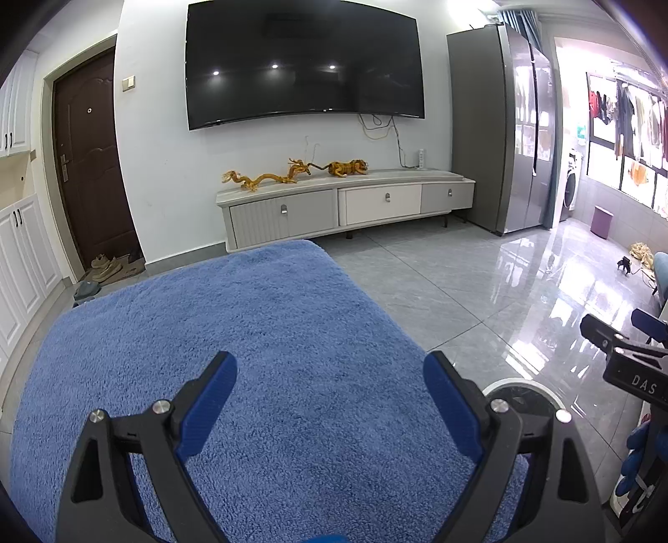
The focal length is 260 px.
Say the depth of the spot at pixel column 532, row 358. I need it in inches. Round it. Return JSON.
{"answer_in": 28}
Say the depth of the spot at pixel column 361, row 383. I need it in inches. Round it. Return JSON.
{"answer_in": 8}
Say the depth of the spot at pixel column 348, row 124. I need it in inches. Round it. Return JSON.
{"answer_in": 57}
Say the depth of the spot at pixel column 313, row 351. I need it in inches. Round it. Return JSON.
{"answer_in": 10}
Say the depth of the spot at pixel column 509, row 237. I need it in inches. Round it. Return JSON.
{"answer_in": 66}
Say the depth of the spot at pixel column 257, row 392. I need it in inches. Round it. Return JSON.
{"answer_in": 8}
